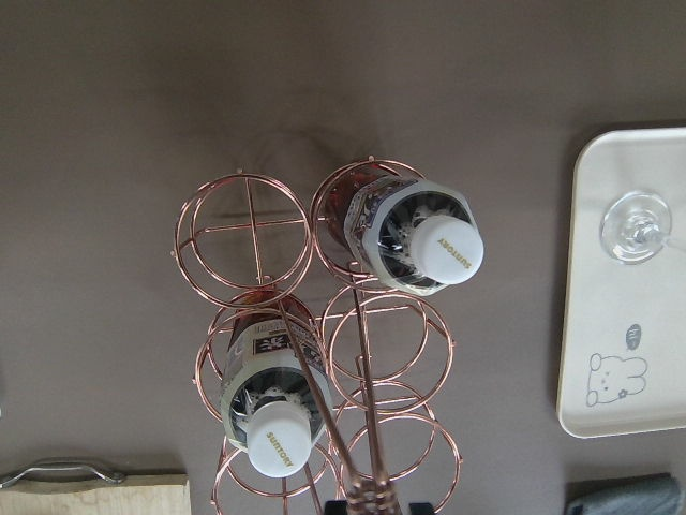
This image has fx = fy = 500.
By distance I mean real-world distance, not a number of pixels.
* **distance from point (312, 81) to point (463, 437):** 366 mm
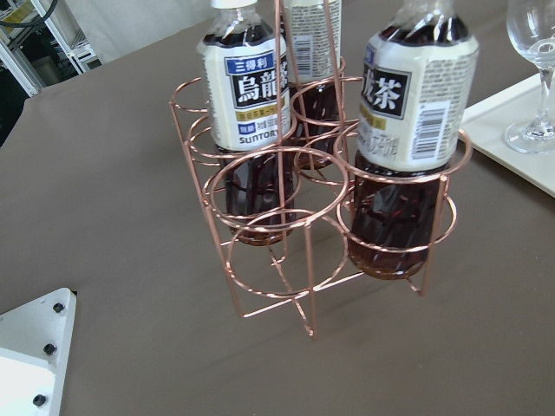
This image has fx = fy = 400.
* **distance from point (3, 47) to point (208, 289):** 1290 mm
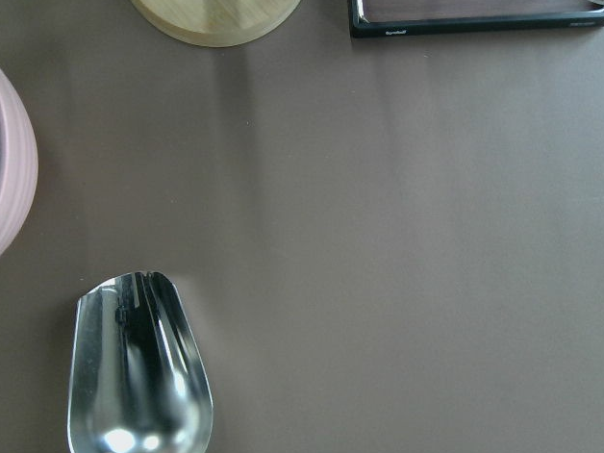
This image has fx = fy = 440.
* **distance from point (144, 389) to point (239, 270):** 104 mm
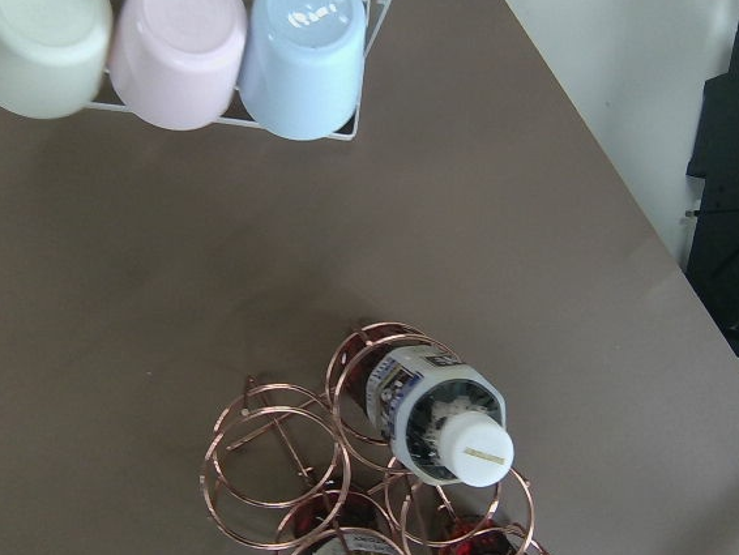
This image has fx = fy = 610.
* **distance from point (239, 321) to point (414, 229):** 164 mm
